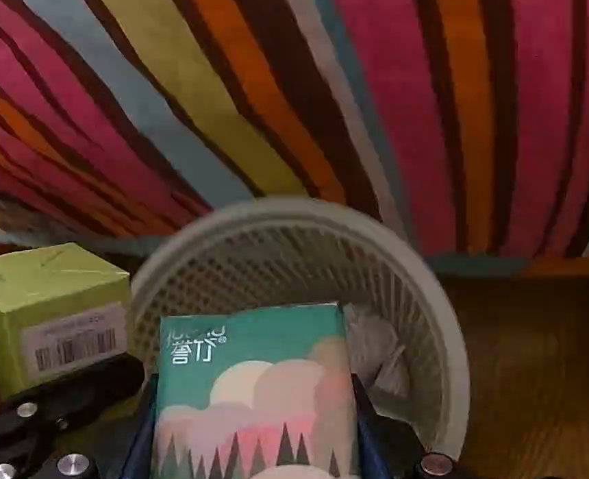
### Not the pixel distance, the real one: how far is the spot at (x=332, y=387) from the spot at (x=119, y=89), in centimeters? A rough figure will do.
About 18 cm.

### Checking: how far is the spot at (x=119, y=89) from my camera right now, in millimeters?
About 199 mm.

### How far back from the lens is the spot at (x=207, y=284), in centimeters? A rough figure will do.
About 33 cm.

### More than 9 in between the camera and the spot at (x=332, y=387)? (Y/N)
N.

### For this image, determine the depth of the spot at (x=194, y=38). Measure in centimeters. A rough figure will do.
About 17 cm.

